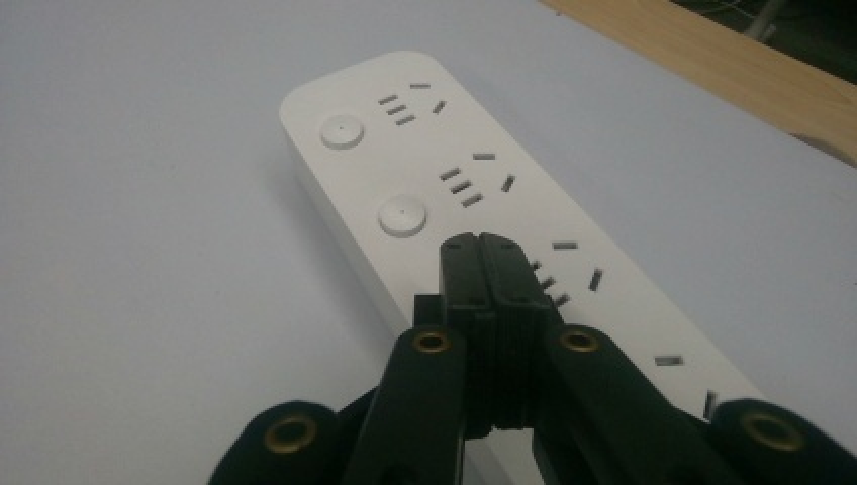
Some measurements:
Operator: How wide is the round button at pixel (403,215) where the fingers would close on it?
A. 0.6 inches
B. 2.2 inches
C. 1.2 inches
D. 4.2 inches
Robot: A.
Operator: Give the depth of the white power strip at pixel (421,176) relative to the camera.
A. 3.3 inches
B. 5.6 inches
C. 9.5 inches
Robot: B.
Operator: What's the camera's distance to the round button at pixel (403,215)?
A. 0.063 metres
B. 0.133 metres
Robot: B.
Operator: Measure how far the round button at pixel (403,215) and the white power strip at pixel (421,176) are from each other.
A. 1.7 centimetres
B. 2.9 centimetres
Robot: A.
